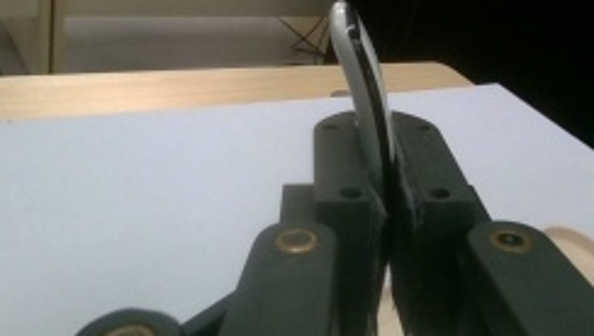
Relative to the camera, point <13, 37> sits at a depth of 57.9 inches.
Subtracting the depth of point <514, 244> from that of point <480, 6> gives 49.6 inches.
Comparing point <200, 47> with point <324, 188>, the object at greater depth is point <200, 47>.
